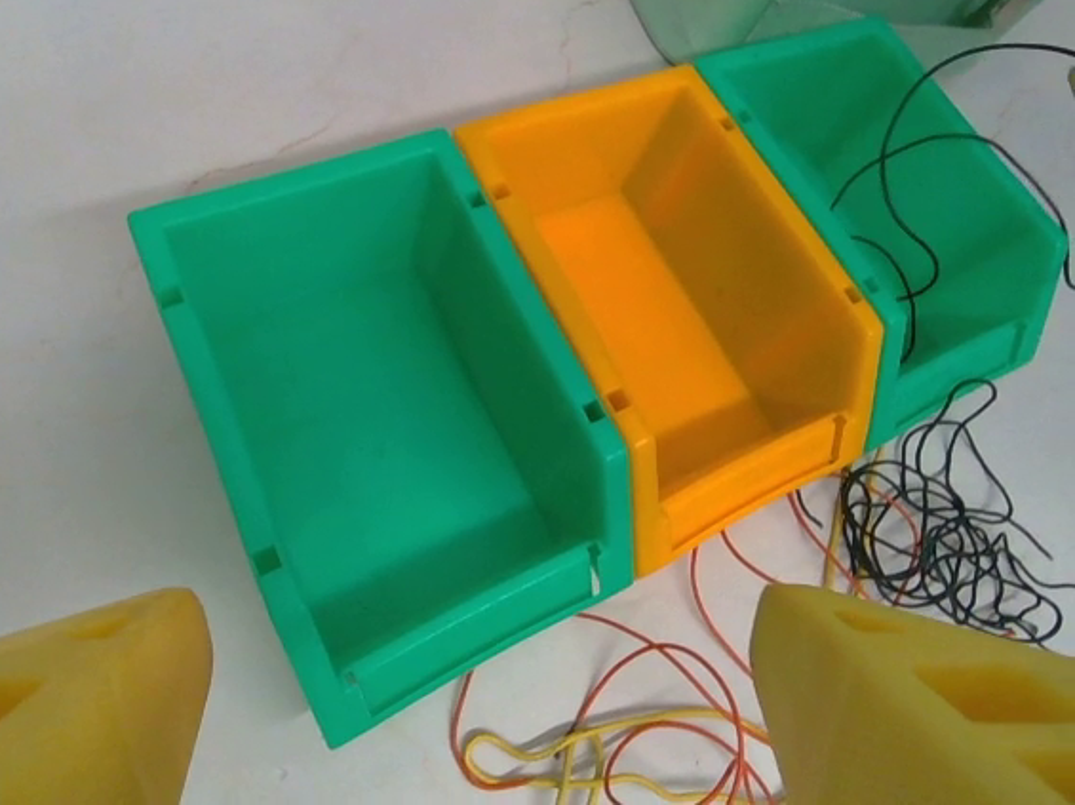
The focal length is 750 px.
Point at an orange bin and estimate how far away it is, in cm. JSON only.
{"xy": [725, 337], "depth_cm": 35.3}
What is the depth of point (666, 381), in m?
0.345
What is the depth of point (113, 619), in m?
0.082
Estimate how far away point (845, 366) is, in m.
0.296
